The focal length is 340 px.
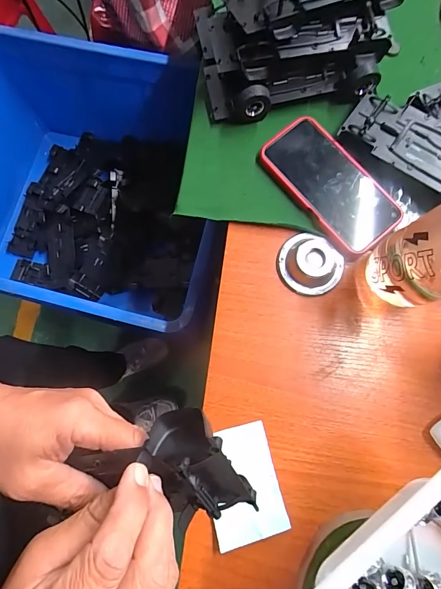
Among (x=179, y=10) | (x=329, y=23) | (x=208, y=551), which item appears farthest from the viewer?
(x=179, y=10)

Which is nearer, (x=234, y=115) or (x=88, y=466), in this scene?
(x=88, y=466)

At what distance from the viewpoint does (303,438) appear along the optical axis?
34.5cm

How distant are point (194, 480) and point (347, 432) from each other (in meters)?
0.218

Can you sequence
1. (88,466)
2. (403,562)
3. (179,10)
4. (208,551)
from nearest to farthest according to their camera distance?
(88,466)
(403,562)
(208,551)
(179,10)

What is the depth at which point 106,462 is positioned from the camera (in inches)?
8.43

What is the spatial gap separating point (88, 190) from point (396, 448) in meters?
0.795

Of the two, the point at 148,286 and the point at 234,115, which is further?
the point at 148,286

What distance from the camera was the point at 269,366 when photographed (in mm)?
360

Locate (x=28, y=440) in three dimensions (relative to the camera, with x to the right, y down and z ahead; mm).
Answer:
(-109, 83, 191)

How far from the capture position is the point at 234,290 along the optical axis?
37.7 centimetres

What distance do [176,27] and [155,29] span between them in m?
0.042

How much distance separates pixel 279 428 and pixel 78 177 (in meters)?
0.774

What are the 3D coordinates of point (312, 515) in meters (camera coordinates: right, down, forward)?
(0.090, 0.217, 0.332)

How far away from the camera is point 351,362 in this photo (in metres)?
0.362

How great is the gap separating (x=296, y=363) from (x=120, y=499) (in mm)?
236

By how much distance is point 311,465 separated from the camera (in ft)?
1.117

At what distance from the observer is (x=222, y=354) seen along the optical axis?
0.362m

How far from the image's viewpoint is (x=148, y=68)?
0.647 m

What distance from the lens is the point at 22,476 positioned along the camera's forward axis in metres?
0.190

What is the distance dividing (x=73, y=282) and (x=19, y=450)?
661 millimetres

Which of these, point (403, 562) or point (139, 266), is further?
point (139, 266)

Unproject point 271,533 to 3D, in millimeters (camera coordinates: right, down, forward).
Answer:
(49, 227, 320)
